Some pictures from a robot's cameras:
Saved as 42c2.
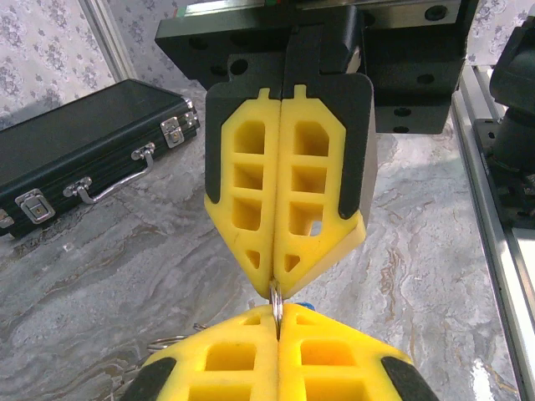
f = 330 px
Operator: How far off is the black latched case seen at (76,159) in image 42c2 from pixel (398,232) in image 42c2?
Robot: 0.382 m
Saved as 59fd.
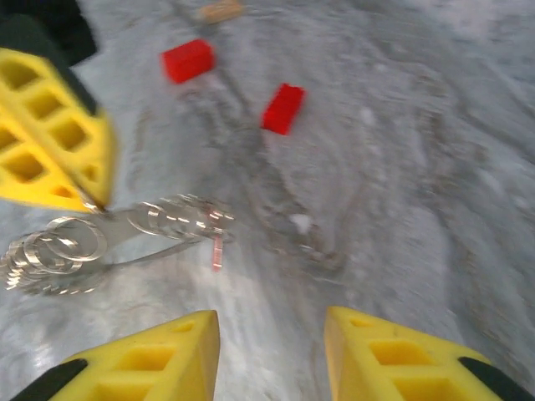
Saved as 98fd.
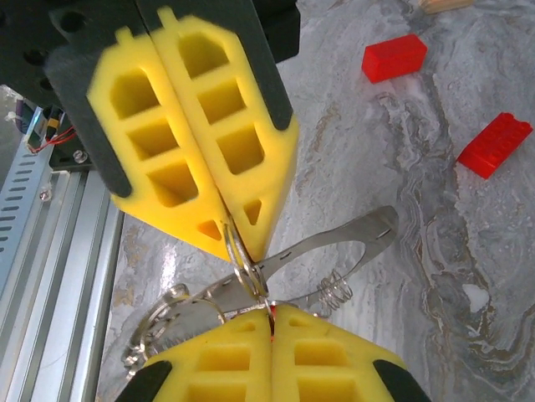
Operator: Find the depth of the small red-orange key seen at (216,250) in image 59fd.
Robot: 0.283 m
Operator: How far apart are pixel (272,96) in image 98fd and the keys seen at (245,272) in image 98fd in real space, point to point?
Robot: 0.048 m
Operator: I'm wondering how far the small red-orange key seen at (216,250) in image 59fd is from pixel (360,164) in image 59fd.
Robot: 0.179 m
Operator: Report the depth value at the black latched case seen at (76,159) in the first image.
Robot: 0.399 m
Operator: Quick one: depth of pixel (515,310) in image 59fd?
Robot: 0.270 m
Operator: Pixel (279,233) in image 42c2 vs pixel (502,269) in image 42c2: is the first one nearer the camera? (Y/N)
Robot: Y
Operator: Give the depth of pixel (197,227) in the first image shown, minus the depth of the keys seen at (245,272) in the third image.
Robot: 0.283 m
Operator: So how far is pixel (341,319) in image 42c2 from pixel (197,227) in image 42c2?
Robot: 0.190 m
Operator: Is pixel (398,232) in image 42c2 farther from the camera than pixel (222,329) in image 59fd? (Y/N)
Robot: Y
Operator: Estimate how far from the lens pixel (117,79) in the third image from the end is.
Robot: 0.802 m
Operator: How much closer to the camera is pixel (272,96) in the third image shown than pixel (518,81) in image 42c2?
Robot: 0.219 m
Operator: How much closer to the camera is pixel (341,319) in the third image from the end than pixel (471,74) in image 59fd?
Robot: 0.198 m
